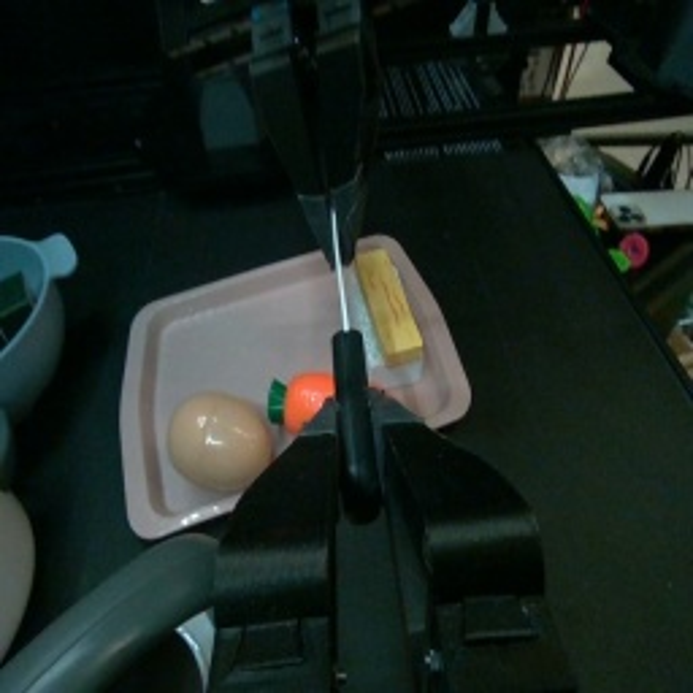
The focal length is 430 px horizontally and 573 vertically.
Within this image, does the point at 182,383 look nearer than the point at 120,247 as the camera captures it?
Yes

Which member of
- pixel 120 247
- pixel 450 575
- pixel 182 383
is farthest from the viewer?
pixel 120 247

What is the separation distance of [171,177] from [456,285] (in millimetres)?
327

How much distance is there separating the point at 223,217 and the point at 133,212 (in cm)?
10.6

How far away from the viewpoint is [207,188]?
1.547 feet

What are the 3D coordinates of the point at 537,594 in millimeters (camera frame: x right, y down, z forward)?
(33, 32, 72)

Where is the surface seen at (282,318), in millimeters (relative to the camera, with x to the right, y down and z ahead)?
(-58, -21, 378)

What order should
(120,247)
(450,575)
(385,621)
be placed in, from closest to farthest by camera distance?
(450,575) < (385,621) < (120,247)

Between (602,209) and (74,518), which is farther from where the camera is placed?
(602,209)

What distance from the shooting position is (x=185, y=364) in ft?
1.170

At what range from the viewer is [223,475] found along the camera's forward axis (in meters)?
0.267

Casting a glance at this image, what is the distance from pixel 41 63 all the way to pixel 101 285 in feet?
1.166

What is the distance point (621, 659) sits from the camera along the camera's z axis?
0.231 meters

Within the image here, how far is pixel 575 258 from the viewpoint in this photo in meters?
0.406

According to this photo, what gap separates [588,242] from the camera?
41.7 cm

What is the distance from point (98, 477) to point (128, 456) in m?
0.029

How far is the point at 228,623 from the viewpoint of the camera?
7.1 cm

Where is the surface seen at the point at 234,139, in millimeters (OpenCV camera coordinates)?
(-136, -188, 504)

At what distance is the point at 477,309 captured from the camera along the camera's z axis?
37.4cm

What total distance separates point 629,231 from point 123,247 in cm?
55.1

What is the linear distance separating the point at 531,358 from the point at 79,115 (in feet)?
2.027

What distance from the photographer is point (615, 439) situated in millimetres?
302

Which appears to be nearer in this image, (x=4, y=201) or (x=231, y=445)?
(x=231, y=445)
